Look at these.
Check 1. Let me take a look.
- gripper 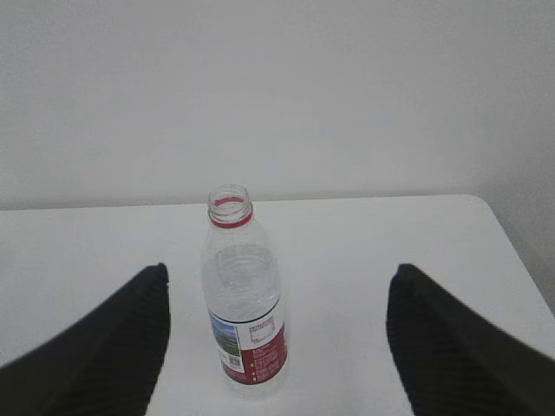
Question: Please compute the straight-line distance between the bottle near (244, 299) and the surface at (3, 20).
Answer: About 42.7 cm.

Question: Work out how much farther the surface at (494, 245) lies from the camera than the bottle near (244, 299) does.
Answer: It's 21.9 cm farther away.

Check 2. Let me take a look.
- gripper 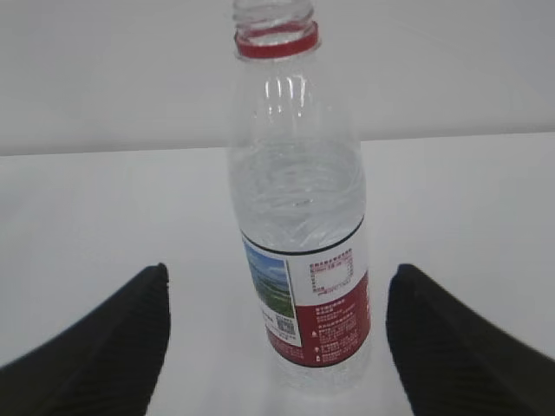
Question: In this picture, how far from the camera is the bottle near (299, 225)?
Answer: The camera is 18.1 cm from the bottle near (299, 225).

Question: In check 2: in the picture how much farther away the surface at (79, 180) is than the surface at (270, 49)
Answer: Roughly 33.4 cm.

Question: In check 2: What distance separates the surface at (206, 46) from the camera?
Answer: I'd estimate 45.2 cm.

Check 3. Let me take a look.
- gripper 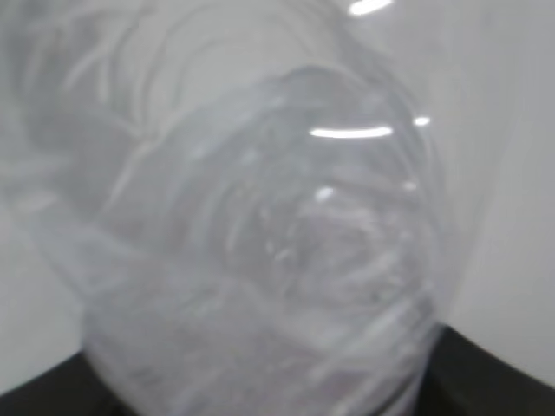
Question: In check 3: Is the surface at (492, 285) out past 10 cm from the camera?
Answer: Yes.

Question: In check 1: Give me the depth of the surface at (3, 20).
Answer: About 48.2 cm.

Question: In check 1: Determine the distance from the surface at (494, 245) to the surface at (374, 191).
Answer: Roughly 17.9 cm.

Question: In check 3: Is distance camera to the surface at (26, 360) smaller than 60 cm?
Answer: Yes.

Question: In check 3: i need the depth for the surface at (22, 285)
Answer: That's 26.2 cm.

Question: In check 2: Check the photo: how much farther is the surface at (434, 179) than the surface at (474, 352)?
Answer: The gap is 33.0 cm.

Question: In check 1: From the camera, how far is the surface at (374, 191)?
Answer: I'd estimate 64.6 cm.

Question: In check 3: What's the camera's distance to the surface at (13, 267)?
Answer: 26.2 cm or so.

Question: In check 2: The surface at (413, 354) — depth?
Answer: I'd say 9.8 cm.

